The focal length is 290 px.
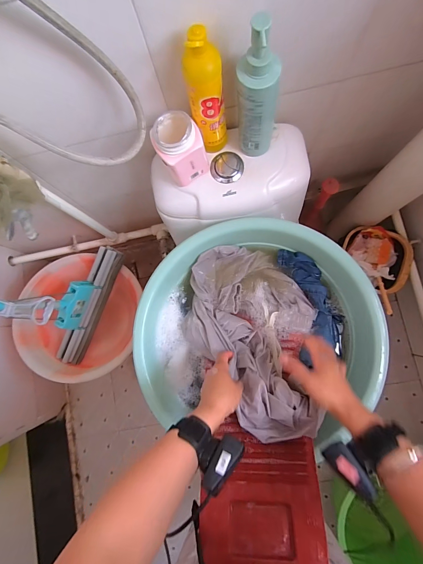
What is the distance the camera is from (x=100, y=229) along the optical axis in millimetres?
926

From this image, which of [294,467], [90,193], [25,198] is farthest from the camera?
[90,193]

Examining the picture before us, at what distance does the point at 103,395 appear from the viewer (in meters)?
1.185

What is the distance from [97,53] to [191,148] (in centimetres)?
18.0

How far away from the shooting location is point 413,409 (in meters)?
1.056

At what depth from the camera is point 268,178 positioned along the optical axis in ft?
1.893

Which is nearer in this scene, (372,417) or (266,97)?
(372,417)

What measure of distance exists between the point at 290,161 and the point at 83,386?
114.8 centimetres

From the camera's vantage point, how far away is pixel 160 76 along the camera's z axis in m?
0.455

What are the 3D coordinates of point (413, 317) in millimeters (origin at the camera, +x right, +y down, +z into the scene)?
(736, 128, 1058)

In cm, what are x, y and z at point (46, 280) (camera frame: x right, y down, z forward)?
(-51.4, -0.5, 90.3)

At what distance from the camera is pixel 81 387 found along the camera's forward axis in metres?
1.207

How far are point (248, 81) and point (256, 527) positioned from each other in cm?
67.9

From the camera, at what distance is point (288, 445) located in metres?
0.501

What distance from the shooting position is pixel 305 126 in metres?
0.651

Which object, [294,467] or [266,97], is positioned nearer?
[266,97]

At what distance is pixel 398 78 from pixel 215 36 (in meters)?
0.392

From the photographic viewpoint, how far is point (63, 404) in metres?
1.151

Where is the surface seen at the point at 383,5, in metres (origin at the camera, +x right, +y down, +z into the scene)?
(0.243, -0.391, 0.410)

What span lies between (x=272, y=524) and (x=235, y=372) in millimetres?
237

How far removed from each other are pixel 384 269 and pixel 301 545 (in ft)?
2.583

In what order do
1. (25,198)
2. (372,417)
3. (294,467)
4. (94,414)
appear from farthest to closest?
(94,414) > (25,198) > (294,467) > (372,417)

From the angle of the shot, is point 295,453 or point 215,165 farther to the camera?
point 215,165
